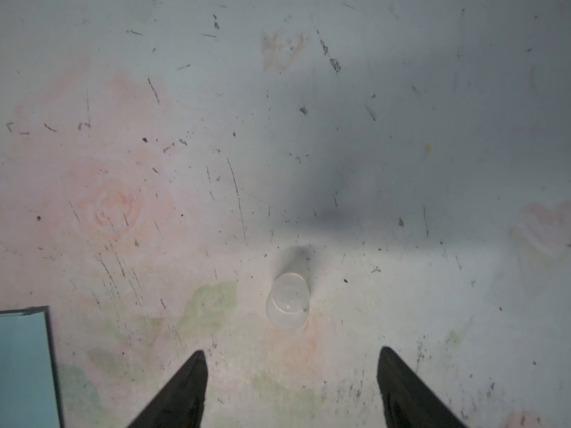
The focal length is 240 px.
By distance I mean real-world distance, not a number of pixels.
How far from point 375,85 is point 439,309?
13.8 centimetres

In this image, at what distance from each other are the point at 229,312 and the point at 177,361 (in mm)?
50

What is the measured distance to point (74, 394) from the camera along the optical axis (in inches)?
6.78

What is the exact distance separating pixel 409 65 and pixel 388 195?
3.01 inches

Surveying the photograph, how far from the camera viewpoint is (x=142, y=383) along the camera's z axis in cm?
16.8

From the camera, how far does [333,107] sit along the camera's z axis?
156 millimetres

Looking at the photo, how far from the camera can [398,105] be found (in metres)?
0.152

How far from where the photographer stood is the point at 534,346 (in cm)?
14.5

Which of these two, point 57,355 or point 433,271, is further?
point 57,355

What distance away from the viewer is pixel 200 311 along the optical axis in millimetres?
164

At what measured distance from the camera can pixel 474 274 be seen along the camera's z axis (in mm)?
148

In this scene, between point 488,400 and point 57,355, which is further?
point 57,355

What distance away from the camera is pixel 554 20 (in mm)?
145

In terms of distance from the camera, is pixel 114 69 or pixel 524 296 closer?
pixel 524 296

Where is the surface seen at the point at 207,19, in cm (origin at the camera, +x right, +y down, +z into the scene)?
(-5.1, -11.8, 16.3)

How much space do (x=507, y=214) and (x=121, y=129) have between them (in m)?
0.255

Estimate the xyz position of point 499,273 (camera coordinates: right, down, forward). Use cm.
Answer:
(13.4, 3.5, 14.7)
